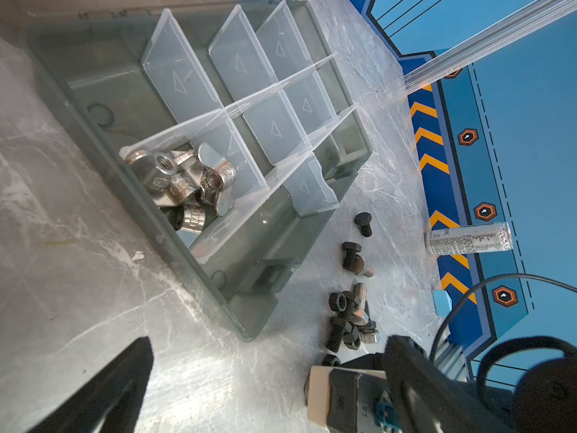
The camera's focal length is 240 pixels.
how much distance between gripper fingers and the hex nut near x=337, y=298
The gap from the gripper tips to the hex nut near x=337, y=298 is around 22.2 cm.
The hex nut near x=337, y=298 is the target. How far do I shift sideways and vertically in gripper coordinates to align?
In the gripper's frame, pointing the fingers straight at the hex nut near x=337, y=298 calls for a shift of 8.5 cm right and 13.1 cm down.
